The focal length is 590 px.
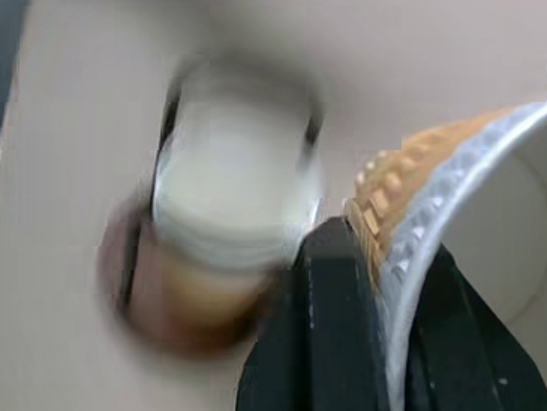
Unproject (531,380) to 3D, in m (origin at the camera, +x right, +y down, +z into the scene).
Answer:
(0.027, 0.019, 0.063)

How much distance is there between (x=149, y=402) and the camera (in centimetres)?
30.0

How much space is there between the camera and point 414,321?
6.6 cm

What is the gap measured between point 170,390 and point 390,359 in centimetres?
26.1

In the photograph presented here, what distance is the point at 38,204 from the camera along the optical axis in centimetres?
33.4

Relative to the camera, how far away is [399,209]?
0.244 feet

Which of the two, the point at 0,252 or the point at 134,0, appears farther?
the point at 134,0

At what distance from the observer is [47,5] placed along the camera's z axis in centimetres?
40.3

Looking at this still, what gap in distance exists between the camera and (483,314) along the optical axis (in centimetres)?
6.8

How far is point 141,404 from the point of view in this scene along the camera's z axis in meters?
0.299

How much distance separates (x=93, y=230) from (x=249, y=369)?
285mm

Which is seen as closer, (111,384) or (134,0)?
(111,384)

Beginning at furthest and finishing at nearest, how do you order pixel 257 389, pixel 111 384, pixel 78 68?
pixel 78 68 > pixel 111 384 > pixel 257 389

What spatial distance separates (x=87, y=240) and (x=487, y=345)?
0.294 meters

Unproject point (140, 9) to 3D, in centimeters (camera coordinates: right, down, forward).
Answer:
(-9.5, -14.0, 41.9)

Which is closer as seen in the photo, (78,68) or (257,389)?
(257,389)

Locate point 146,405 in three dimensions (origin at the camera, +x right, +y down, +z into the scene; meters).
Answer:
(-0.063, 0.099, 0.300)

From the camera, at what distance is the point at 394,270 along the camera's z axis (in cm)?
6.8

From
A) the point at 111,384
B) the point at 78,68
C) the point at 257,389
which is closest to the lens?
the point at 257,389

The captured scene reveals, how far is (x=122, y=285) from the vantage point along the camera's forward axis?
32.0cm

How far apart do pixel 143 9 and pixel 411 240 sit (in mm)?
396

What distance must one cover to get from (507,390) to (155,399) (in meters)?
0.265
